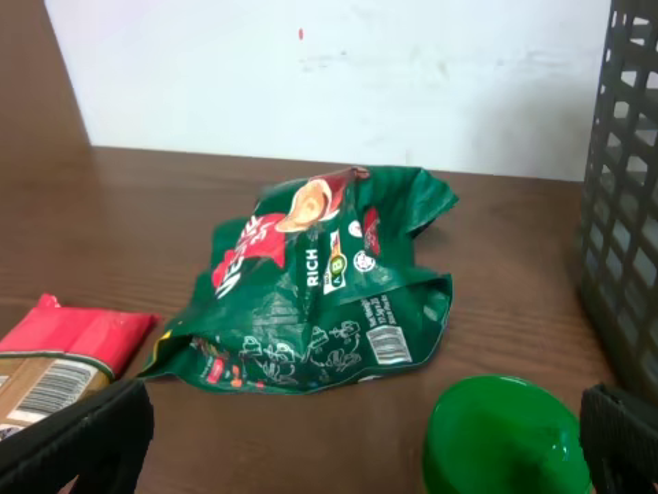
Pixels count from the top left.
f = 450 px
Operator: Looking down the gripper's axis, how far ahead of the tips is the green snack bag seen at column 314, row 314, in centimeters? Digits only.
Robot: 15.6
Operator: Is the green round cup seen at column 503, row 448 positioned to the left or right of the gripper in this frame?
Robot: right
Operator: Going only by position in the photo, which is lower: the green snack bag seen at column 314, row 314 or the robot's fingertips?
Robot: the robot's fingertips
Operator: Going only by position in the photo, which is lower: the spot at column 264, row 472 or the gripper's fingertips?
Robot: the spot at column 264, row 472
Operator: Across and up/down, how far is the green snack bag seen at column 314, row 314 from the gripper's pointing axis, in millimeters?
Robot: 30 to the left, 84 down
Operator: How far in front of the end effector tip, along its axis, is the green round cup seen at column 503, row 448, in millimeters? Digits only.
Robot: 55
